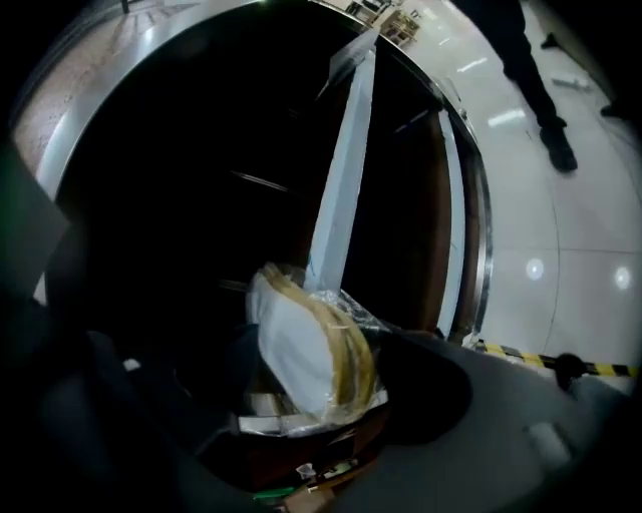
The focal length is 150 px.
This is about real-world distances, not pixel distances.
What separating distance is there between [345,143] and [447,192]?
12.17 inches

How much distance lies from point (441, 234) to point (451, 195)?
9.9 cm

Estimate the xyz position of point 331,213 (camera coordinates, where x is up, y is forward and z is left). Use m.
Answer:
(0.038, 0.137, -0.010)

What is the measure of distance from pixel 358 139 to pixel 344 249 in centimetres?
13.4

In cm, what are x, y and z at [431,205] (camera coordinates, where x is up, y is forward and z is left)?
(12.5, 32.2, -28.0)

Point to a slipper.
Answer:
(307, 351)

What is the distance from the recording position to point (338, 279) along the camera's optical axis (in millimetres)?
131

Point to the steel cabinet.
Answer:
(467, 230)

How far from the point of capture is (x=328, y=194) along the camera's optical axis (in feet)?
0.47

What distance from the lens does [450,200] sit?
278 millimetres

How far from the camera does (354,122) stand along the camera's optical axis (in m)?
0.15

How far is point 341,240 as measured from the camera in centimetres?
13.4

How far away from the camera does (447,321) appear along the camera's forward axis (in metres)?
0.24

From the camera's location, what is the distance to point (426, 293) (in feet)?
0.97

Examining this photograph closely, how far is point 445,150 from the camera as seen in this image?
0.29m
